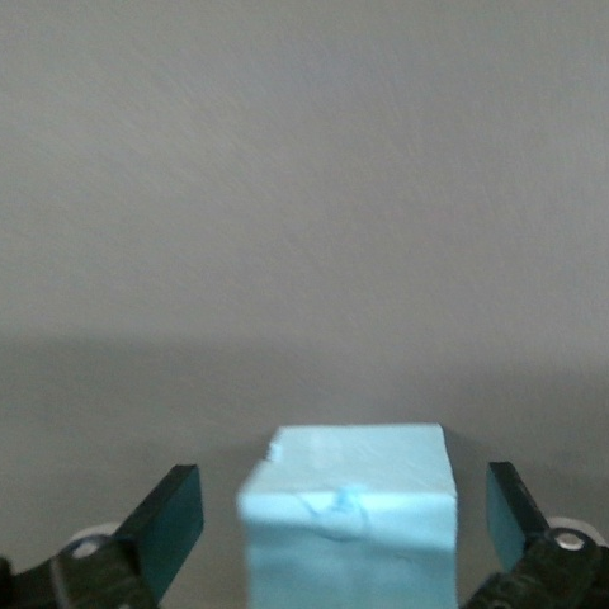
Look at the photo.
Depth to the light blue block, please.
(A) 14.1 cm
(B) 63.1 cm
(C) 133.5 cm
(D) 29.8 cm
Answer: (A)
